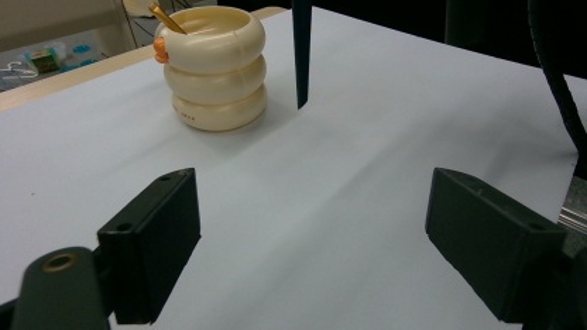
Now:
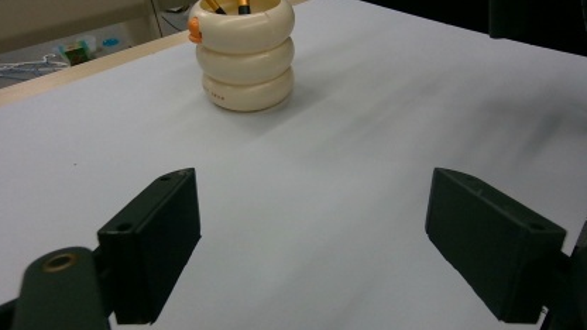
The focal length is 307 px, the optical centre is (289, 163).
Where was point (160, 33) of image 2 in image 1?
[133, 40]
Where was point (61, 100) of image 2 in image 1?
[21, 122]
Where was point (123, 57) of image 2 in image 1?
[91, 71]
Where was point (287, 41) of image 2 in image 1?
[258, 60]
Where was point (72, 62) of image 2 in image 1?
[40, 70]
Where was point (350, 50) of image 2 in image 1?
[324, 63]
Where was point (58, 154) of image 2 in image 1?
[17, 182]
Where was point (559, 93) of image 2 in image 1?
[522, 105]
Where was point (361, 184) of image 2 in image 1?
[335, 204]
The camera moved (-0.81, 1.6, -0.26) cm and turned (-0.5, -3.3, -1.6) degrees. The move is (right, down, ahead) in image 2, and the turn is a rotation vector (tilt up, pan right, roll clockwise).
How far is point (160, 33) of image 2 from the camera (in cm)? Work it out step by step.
Same point in image 1: (133, 40)
Lens distortion: small
Without the rotation = (133, 40) rotated by (0.5, 3.3, 1.6) degrees = (158, 36)
Parallax in y = 36 - 33 = 3 px, too small to triangulate
Estimated depth ≈ 148.6 cm
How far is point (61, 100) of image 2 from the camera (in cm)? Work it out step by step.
Same point in image 1: (21, 122)
Lens distortion: small
Without the rotation = (21, 122) rotated by (0.5, 3.3, 1.6) degrees = (52, 114)
Parallax in y = 114 - 100 = 14 px
Pixels from centre = 114 - 163 = -49 px
Depth = (focal length * move down - pixels from centre * move ahead) / parallax = (307 * 1.6 - (-49) * (-0.26)) / 14 = (491.2 - 12.74) / 14 = 478.46 / 14 = 34.2 cm
